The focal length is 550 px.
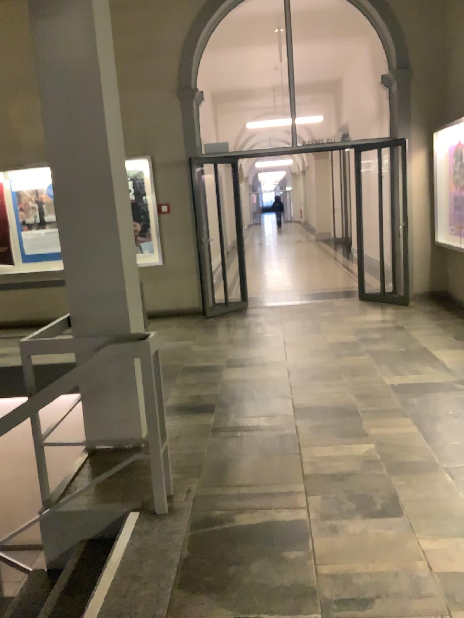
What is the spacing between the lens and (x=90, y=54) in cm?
320

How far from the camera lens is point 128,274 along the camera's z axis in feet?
11.5

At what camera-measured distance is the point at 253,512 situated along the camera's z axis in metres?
2.74

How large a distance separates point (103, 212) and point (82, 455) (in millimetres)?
1500

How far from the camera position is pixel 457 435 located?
3407 millimetres

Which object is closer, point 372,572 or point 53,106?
point 372,572

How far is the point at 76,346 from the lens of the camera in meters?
2.86

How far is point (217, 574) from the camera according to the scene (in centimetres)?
231

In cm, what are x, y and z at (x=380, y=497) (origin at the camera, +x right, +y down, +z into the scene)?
(74, 94, 277)

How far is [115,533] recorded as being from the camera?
9.54 feet

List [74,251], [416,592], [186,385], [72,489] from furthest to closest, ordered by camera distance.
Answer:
[186,385], [74,251], [72,489], [416,592]

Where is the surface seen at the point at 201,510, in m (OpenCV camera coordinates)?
(-0.15, 1.01, 2.81)

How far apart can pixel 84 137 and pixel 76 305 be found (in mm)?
1024

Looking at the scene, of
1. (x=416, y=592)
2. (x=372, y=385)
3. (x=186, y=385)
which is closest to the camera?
(x=416, y=592)

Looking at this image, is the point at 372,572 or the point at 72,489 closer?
the point at 372,572

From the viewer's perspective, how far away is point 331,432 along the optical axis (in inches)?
141

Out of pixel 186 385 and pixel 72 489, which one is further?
pixel 186 385

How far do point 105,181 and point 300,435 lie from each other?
2010 mm

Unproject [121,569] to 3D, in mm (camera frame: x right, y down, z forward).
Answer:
(-477, 1123, 2402)

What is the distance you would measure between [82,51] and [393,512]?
3.00 meters

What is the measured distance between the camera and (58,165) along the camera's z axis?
330 centimetres

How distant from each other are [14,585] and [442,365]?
11.7ft

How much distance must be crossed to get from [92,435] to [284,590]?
69.6 inches
